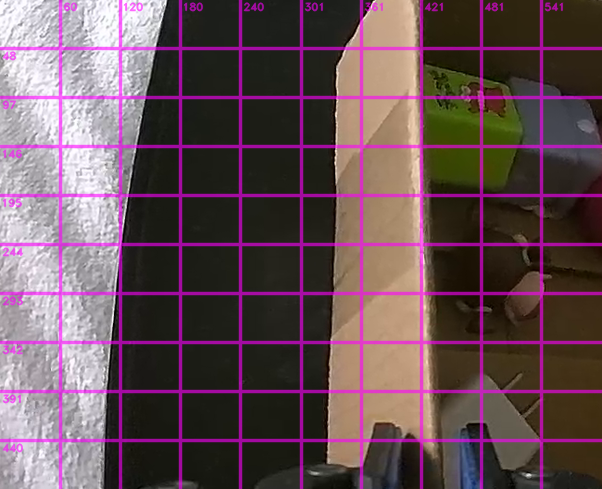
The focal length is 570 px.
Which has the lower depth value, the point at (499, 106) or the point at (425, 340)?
point at (425, 340)
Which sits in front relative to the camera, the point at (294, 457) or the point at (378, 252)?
point at (378, 252)
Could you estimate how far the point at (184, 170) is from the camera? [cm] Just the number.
24.8
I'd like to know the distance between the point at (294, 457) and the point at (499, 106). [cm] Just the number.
15.7
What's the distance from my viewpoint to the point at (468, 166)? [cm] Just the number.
23.2
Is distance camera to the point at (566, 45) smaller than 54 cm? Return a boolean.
true
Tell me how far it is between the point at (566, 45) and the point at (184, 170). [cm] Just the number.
16.8
